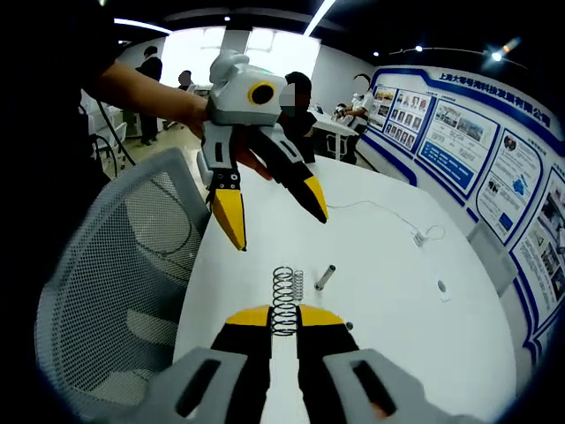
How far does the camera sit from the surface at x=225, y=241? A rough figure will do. 33 cm
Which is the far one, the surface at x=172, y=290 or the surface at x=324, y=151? the surface at x=324, y=151
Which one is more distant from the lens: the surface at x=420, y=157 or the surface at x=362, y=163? the surface at x=362, y=163
